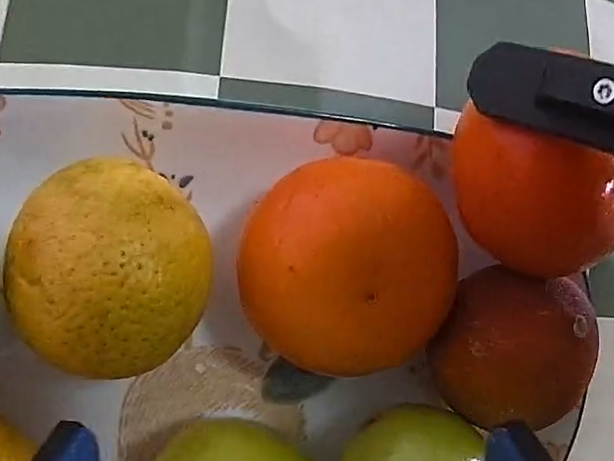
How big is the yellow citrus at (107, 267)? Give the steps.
True size ≈ 5.3 cm
Edges: (58, 367), (155, 173)
Size in pixels = √((155 − 58)² + (367 − 173)²) = 217 px
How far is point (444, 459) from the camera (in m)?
0.148
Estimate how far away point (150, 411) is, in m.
0.175
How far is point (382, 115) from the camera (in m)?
0.194
